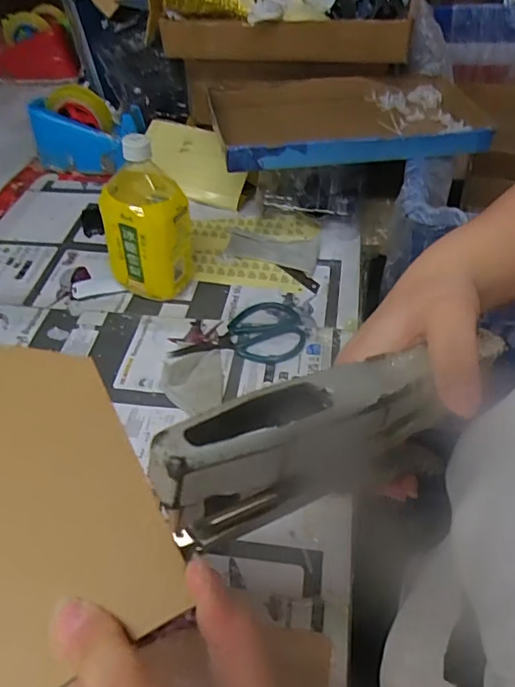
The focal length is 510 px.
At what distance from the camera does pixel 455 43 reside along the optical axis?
1.117 m

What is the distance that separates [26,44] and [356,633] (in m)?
1.369

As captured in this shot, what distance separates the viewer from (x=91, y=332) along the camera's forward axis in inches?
25.39

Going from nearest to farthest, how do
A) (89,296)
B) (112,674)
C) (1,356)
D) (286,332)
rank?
(112,674), (1,356), (286,332), (89,296)

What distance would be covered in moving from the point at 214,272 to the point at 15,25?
93.5 cm

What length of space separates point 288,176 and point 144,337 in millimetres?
297

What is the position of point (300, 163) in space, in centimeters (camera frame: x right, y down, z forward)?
(5.6, -23.4, 65.9)

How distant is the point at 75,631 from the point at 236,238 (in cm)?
65.2

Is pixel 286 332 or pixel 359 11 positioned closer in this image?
pixel 286 332

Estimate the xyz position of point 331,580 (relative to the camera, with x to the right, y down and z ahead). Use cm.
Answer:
(6.1, 19.7, 42.2)

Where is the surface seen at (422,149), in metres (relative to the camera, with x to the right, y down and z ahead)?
(0.222, -0.260, 0.683)

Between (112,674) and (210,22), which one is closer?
(112,674)

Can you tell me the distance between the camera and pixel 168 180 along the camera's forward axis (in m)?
0.605

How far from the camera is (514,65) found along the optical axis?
113.6 centimetres

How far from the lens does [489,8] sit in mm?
1103

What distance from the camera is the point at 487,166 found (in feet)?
3.221

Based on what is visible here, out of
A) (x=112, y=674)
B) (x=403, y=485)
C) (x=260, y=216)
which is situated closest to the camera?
(x=112, y=674)

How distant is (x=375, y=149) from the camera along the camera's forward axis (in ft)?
2.161

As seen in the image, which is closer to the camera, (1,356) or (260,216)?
(1,356)

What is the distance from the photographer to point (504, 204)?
11.70 inches

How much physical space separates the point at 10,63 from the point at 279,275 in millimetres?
989

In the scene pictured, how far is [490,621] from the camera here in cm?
19.2

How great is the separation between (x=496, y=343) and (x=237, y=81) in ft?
2.517
